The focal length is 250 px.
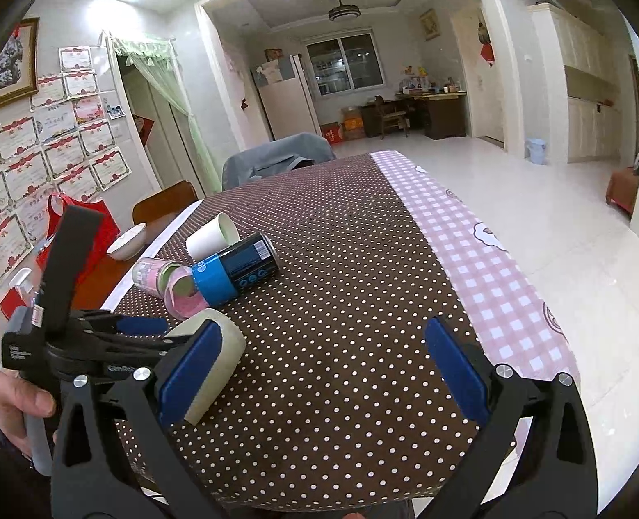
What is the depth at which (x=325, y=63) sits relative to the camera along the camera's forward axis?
3.721 m

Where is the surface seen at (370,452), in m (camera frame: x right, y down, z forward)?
(0.036, 0.140, 0.142)

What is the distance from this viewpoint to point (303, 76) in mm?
2978

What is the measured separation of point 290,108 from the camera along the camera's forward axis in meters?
3.268

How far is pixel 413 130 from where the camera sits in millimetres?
3955

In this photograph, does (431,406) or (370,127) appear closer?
(431,406)

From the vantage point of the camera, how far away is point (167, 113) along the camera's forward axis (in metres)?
1.800

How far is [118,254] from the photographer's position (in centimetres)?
58.3

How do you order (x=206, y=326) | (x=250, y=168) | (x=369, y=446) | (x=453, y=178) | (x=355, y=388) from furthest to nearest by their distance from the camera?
(x=453, y=178) → (x=250, y=168) → (x=355, y=388) → (x=369, y=446) → (x=206, y=326)

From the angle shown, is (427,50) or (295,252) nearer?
(295,252)

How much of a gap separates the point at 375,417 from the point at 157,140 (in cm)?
267.5

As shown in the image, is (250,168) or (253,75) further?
(253,75)

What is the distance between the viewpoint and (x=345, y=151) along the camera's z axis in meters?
3.659

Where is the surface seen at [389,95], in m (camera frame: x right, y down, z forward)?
(1.352, -3.168, 4.048)

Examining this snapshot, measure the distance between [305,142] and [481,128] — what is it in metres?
3.519

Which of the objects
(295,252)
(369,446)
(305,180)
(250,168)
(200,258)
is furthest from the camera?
(250,168)

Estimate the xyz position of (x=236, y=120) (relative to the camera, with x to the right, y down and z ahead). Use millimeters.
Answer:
(-802, -1316, 2062)

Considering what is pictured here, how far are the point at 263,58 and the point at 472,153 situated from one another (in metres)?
3.458

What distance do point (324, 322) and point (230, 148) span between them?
94.37 inches

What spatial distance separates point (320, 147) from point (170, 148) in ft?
6.173

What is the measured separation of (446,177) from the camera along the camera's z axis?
2.104 m

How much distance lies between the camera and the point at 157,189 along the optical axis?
1441mm

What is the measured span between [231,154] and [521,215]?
2.557m
